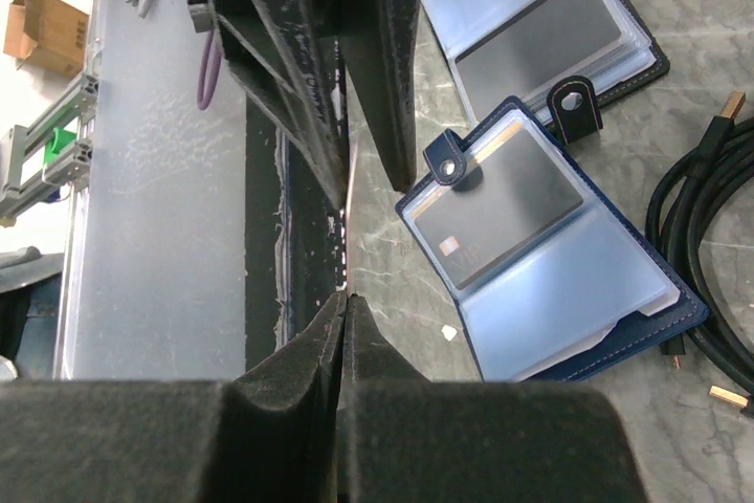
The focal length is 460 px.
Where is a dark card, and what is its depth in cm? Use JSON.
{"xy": [504, 220], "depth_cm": 25.6}
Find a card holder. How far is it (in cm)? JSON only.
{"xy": [561, 283], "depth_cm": 22.7}
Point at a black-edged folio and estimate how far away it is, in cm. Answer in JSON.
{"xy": [551, 42], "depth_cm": 25.8}
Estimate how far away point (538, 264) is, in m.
0.24
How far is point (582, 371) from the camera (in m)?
0.21
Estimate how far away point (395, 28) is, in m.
0.14
